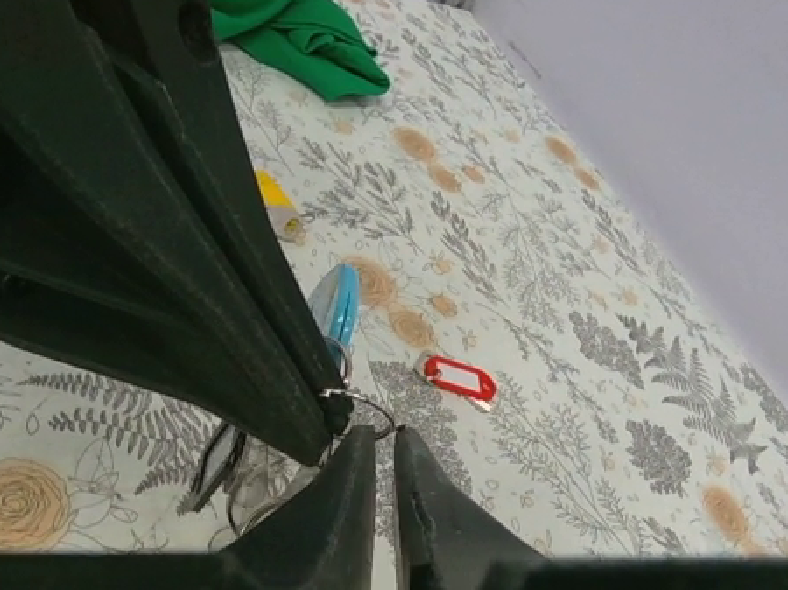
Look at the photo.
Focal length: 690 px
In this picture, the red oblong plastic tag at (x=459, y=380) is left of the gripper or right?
right
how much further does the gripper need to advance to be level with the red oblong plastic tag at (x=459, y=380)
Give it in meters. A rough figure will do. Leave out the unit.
0.17
